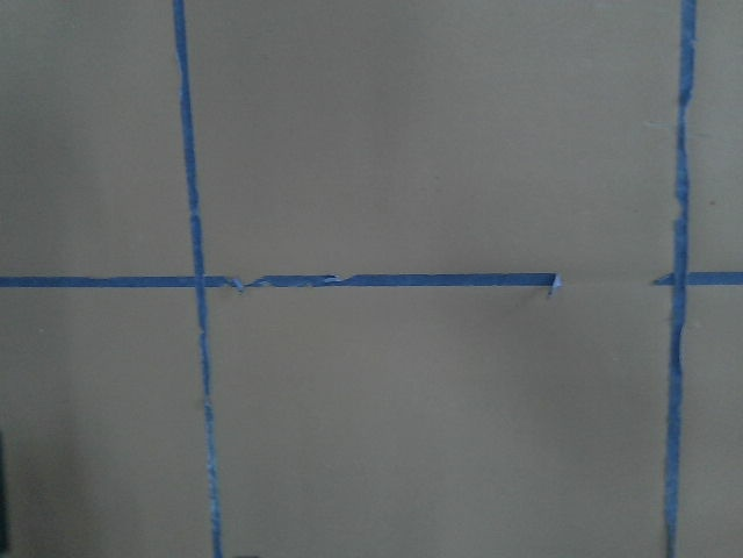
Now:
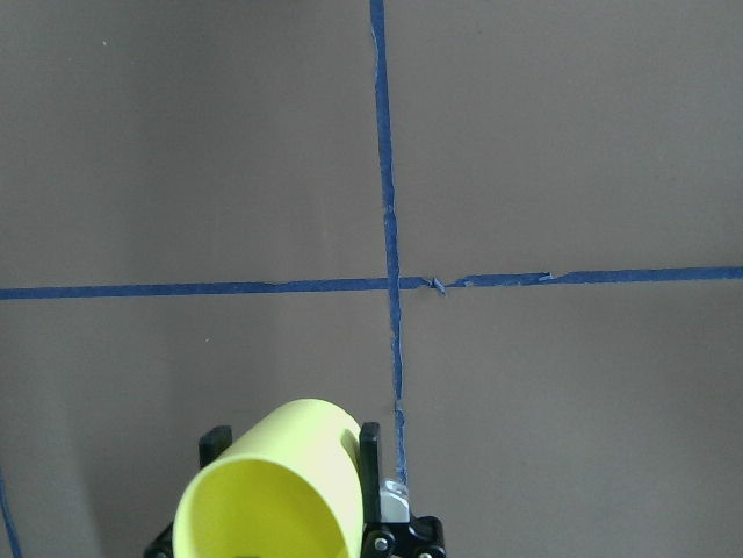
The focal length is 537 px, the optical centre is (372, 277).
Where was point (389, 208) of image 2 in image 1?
[194, 211]
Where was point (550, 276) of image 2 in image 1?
[336, 278]
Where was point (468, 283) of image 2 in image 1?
[265, 283]
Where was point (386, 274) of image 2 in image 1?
[192, 273]
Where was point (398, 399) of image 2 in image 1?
[207, 394]
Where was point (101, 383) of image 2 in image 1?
out of view
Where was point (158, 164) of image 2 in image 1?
[5, 170]
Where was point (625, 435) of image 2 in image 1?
[414, 438]
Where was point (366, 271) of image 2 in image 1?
[176, 270]
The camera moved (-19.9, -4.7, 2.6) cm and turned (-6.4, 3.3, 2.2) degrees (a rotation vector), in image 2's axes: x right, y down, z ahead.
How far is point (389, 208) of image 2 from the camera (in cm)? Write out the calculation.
Same point in image 1: (194, 211)
Lens distortion: small
Corrected for the turn = (194, 211) rotated by (6.4, -3.3, -2.2) degrees = (151, 155)
Shift in x = 151 - 389 = -238 px
Pixels from centre = 151 - 372 = -221 px
Depth = (focal length * move right - pixels from centre * move ahead) / shift = (537 * (-19.9) - (-221) * 2.6) / (-238) = (-10686.3 - (-574.6)) / (-238) = -10111.7 / (-238) = 42.5 cm
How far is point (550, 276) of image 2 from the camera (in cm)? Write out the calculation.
Same point in image 1: (336, 278)
Lens distortion: small
Corrected for the turn = (336, 278) rotated by (6.4, -3.3, -2.2) degrees = (303, 220)
Shift in x = 303 - 550 = -247 px
Pixels from centre = 303 - 372 = -69 px
Depth = (focal length * move right - pixels from centre * move ahead) / shift = (537 * (-19.9) - (-69) * 2.6) / (-247) = (-10686.3 - (-179.4)) / (-247) = -10506.9 / (-247) = 42.5 cm
